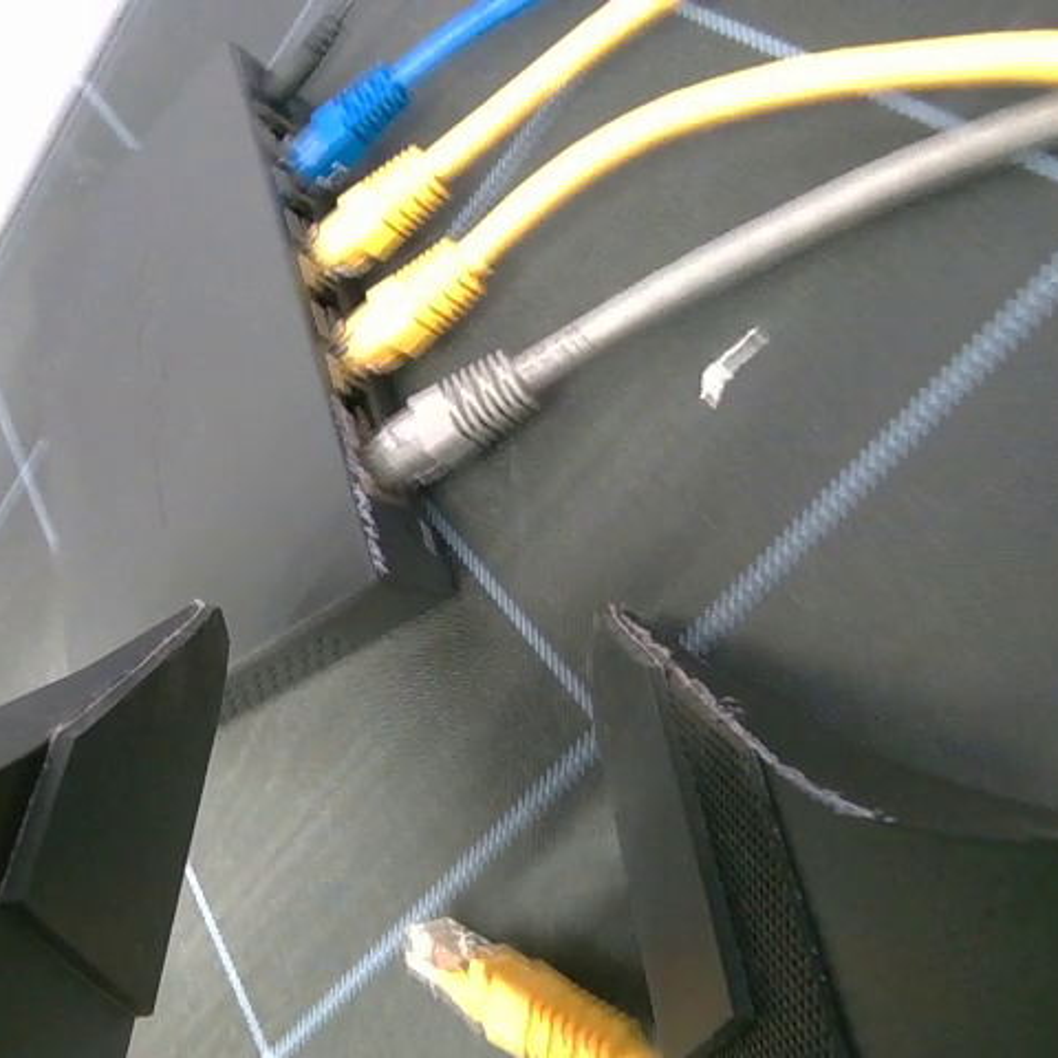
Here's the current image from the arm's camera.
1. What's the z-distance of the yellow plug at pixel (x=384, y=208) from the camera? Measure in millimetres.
192mm
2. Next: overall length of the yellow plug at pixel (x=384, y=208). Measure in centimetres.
3.5cm
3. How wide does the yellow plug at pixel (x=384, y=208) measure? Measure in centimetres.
1.6cm
